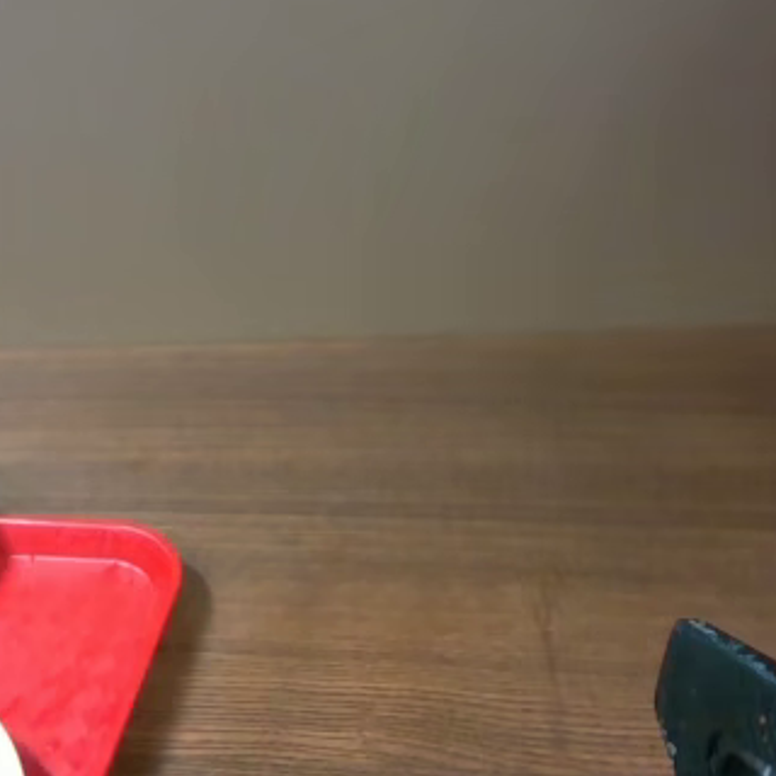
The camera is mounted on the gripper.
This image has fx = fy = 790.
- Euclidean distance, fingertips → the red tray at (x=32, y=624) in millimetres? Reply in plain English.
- Straight-line range from the fingertips to the red tray: 296 mm.
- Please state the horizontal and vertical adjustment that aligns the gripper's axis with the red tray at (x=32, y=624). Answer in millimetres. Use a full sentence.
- To center the red tray at (x=32, y=624) on the tool axis, the gripper moves 114 mm to the left and 183 mm down.
